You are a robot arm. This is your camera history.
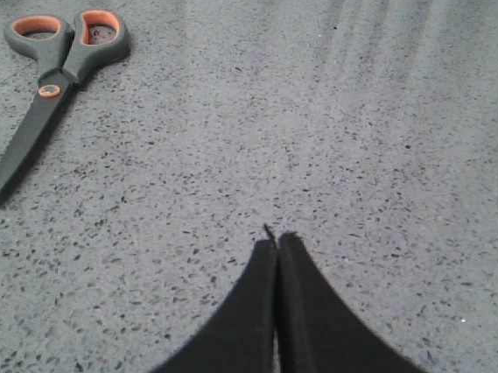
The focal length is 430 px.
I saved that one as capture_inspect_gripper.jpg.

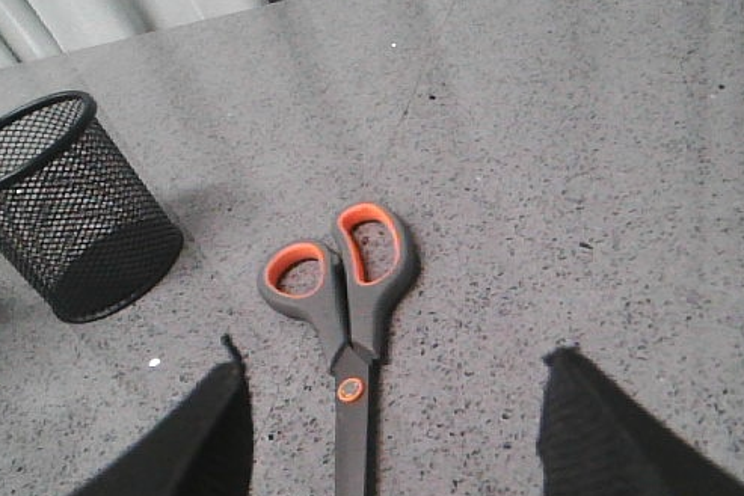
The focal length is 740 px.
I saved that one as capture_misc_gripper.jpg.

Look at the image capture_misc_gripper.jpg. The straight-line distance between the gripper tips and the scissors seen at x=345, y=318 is 21.2 centimeters.
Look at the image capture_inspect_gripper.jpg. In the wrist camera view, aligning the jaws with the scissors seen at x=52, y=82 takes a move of 12.9 centimeters left and 2.2 centimeters up.
